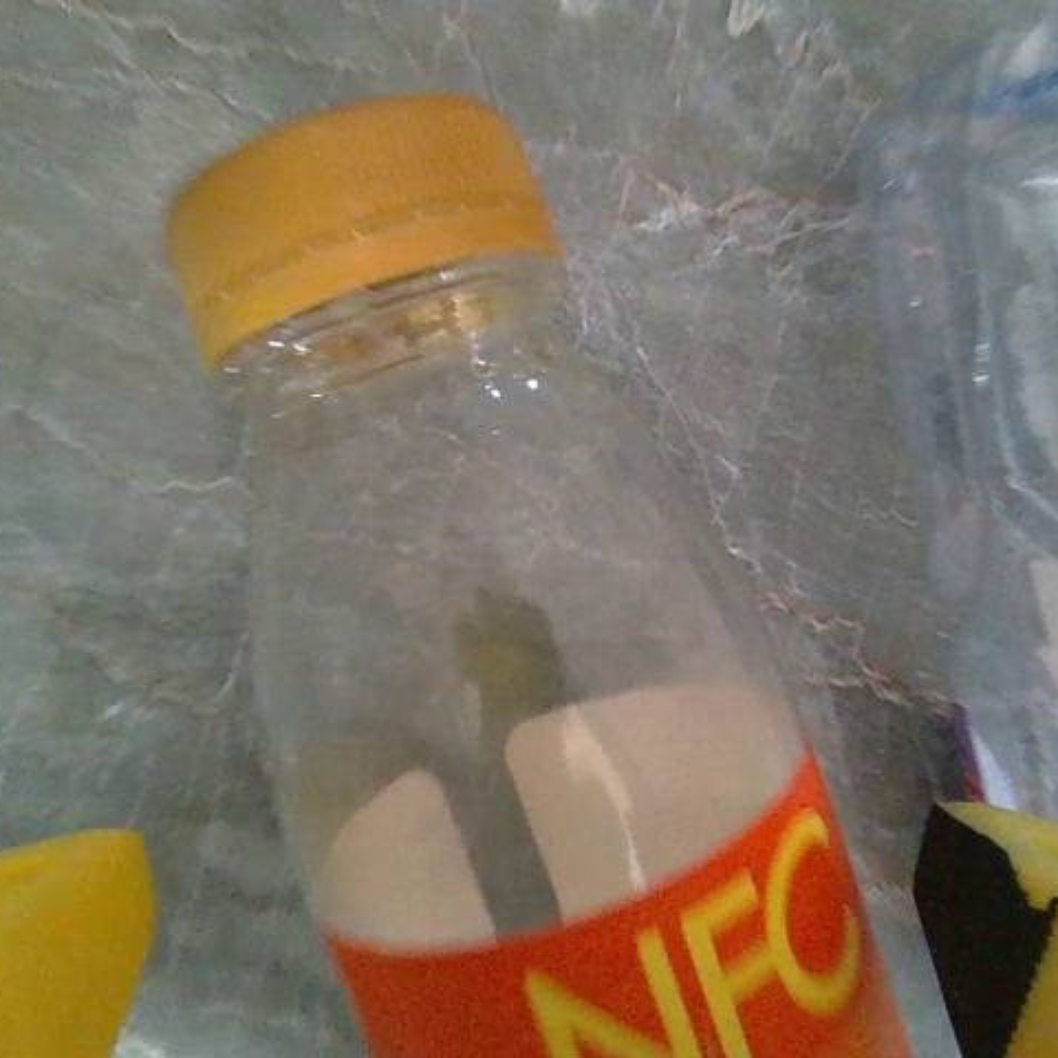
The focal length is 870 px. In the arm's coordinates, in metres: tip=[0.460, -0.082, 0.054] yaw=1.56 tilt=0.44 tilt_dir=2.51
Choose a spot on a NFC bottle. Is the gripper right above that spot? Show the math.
NFC bottle: pixel (554, 728)
Where the gripper would land: (531, 852)
Gap right in the image ≈ -0.001 m
Gap up in the image ≈ 0.019 m
Image right, in the arm's axes = (cos(yaw), sin(yaw)) = (cos(1.56), sin(1.56)) = (0.011, 1.000)
Image up, in the arm's axes = (-sin(yaw), cos(yaw)) = (-1.000, 0.011)
Move = gap right × image right + gap up × image up = -0.001 × (0.011, 1.000) + 0.019 × (-1.000, 0.011) = (-0.019, -0.001) m
Goal = tip + move = (0.460, -0.082) + (-0.019, -0.001) = (0.441, -0.083) m
Distance to move = √((-0.019)² + (-0.001)²) = 0.019 m
Lined up (within 0.02 m)? 0.019 < 0.02, so yes
